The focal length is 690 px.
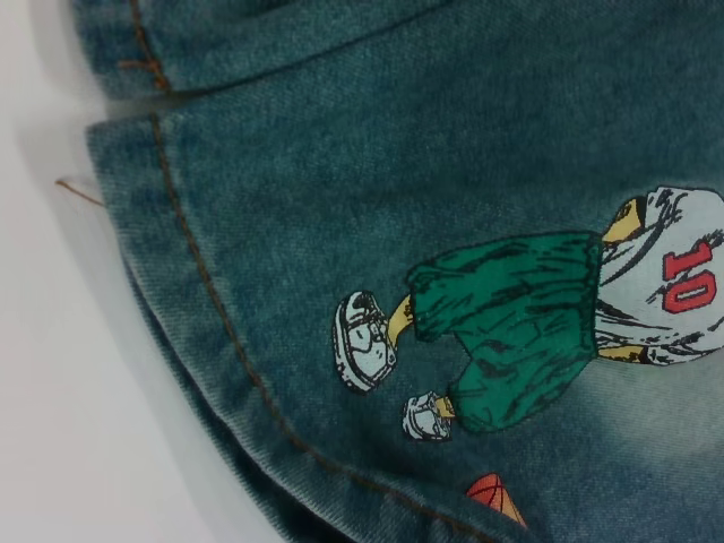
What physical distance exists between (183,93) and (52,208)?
0.134 feet

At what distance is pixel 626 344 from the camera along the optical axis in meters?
0.222

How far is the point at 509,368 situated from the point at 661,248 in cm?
6.0

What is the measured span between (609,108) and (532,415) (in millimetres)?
96

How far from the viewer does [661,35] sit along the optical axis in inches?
8.23

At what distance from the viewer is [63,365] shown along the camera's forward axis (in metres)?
0.167

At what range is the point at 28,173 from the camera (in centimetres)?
16.0

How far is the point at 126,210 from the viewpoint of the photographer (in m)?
0.160

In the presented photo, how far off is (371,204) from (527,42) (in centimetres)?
6.4

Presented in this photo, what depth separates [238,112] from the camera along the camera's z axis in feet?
0.537

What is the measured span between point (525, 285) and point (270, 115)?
0.297 feet

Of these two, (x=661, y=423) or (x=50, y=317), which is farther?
(x=661, y=423)

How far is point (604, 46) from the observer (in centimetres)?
20.4

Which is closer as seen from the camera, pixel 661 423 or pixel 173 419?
pixel 173 419

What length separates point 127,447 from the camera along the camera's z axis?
17.4 centimetres

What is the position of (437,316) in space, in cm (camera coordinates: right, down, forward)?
(2.4, 1.2, 19.8)

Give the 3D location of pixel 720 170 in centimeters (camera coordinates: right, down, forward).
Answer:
(11.5, -3.3, 21.9)

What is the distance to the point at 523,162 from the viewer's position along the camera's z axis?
199 millimetres

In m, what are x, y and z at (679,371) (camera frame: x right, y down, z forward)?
(0.108, 0.032, 0.231)

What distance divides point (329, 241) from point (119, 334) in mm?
57
